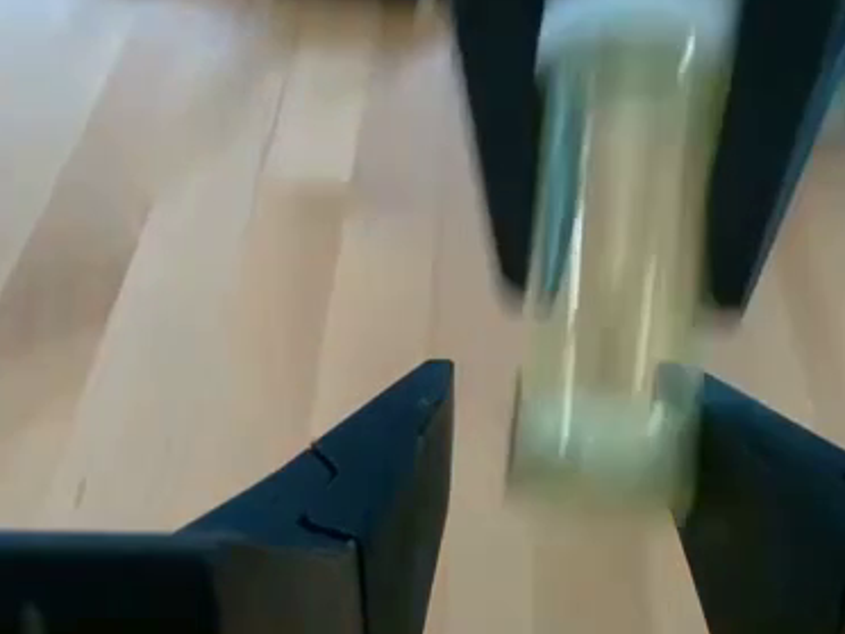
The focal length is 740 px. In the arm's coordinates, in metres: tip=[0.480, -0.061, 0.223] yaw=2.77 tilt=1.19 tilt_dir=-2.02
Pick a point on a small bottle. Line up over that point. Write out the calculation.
Small bottle: pixel (639, 3)
Where the gripper would land: (560, 399)
Gap right in the image ≈ 0.002 m
Gap up in the image ≈ 0.029 m
Image right, in the arm's axes = (cos(yaw), sin(yaw)) = (cos(2.77), sin(2.77)) = (-0.932, 0.363)
Image up, in the arm's axes = (-sin(yaw), cos(yaw)) = (-0.363, -0.932)
Move = gap right × image right + gap up × image up = 0.002 × (-0.932, 0.363) + 0.029 × (-0.363, -0.932) = (-0.012, -0.026) m
Goal = tip + move = (0.480, -0.061) + (-0.012, -0.026) = (0.468, -0.087) m
Distance to move = √((-0.012)² + (-0.026)²) = 0.029 m
Lined up to begin with (within 0.02 m)? 0.029 ≥ 0.02, so no
